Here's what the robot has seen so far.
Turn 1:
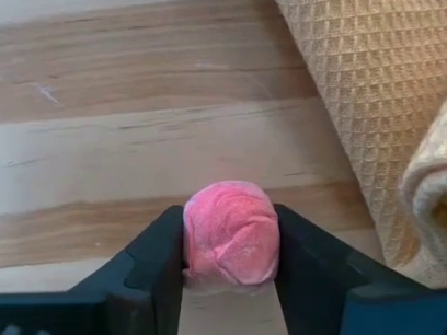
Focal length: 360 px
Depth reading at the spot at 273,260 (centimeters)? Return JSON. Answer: {"result_cm": 9.1}
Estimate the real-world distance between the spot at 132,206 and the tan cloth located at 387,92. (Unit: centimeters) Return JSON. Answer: {"result_cm": 8.1}
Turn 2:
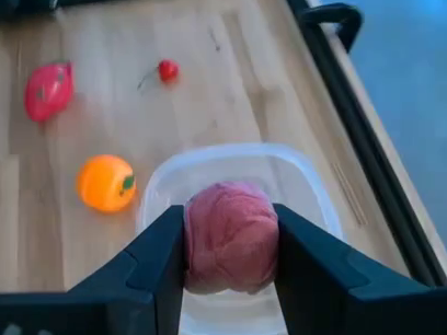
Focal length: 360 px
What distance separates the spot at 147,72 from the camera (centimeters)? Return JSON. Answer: {"result_cm": 43.0}
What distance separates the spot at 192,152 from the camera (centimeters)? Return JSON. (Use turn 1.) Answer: {"result_cm": 11.5}
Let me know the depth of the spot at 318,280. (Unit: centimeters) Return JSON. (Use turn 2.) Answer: {"result_cm": 7.1}
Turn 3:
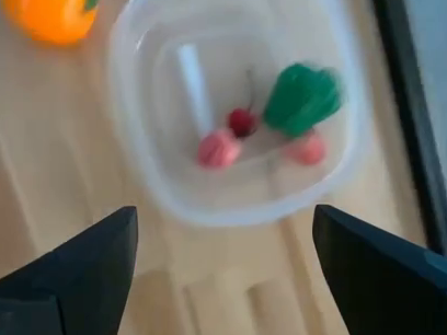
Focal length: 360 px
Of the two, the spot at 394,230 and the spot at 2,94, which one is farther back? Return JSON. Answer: {"result": "spot at 394,230"}
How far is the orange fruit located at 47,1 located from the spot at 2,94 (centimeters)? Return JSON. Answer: {"result_cm": 7.0}
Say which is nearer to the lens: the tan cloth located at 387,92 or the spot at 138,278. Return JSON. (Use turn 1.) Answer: {"result": "spot at 138,278"}
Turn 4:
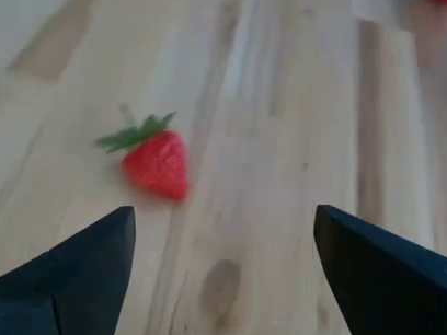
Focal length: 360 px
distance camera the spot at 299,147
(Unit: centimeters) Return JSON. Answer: {"result_cm": 21.3}
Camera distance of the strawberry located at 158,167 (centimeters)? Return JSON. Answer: {"result_cm": 16.5}
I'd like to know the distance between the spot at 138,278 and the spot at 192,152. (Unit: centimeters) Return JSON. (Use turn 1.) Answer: {"result_cm": 5.7}
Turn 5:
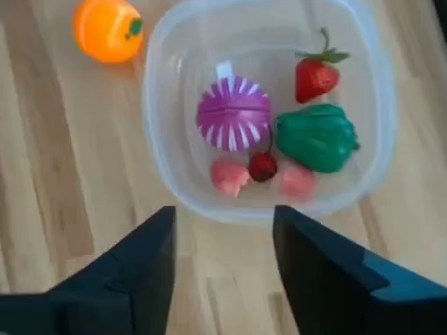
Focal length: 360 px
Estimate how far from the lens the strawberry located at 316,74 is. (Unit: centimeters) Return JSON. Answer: {"result_cm": 26.0}
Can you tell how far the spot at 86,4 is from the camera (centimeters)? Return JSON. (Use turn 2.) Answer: {"result_cm": 47.2}
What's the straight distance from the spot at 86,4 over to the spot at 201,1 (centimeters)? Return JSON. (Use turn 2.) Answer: {"result_cm": 15.8}
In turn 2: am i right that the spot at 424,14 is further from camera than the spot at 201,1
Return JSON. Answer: {"result": true}
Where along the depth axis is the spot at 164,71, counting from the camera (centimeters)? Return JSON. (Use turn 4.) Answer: {"result_cm": 22.0}
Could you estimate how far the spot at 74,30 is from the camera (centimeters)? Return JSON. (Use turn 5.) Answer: {"result_cm": 27.0}
